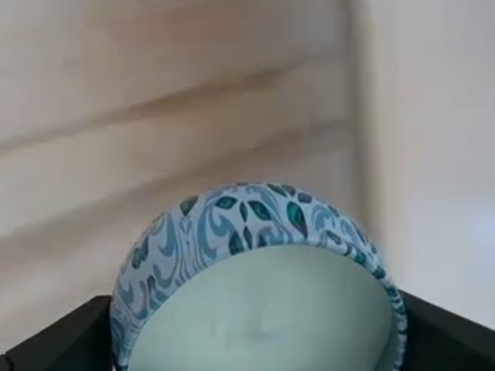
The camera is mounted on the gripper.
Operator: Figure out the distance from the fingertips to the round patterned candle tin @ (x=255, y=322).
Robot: Estimated at 0.7 in.
